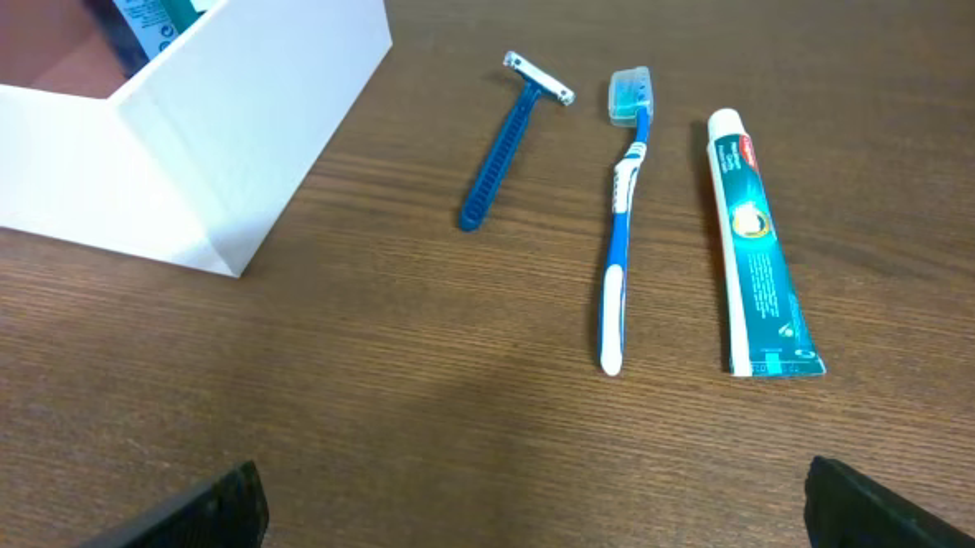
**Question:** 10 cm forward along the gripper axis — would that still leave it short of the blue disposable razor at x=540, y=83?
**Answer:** Yes.

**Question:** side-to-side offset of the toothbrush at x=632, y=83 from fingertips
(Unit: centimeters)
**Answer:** 6.0 cm right.

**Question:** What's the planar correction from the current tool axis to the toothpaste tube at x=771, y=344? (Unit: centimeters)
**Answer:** 9.7 cm right, 3.4 cm down.

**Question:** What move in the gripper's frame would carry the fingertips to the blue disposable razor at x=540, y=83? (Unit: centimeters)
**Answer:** 0.8 cm right, 5.5 cm up, 24.8 cm forward.

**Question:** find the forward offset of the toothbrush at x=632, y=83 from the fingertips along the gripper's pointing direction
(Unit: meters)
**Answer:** ~0.250 m.

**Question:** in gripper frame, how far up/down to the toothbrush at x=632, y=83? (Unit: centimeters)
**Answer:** 5.5 cm up.

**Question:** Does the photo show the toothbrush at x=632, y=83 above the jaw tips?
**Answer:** Yes.

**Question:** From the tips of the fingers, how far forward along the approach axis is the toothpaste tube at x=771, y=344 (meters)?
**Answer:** ~0.113 m.

